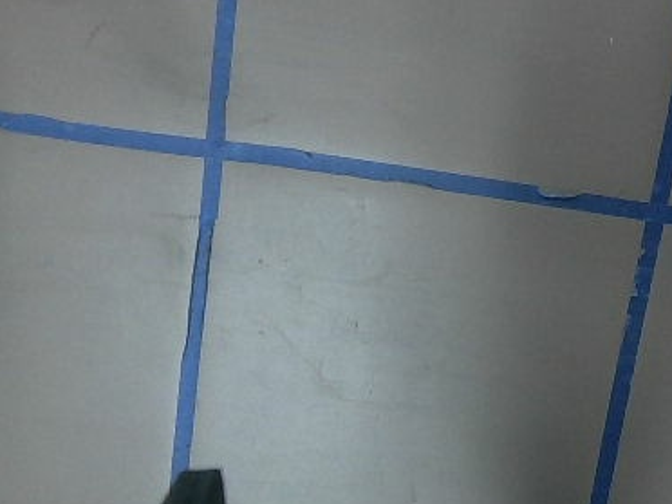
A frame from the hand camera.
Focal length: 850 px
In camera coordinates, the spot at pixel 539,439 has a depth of 46.4 centimeters.
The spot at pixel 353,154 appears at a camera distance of 45.4 centimeters.
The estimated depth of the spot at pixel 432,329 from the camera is 46.2 centimeters.
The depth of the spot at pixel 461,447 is 47.0 centimeters.
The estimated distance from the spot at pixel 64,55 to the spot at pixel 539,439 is 33.1 centimeters.
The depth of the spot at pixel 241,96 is 45.7 centimeters.
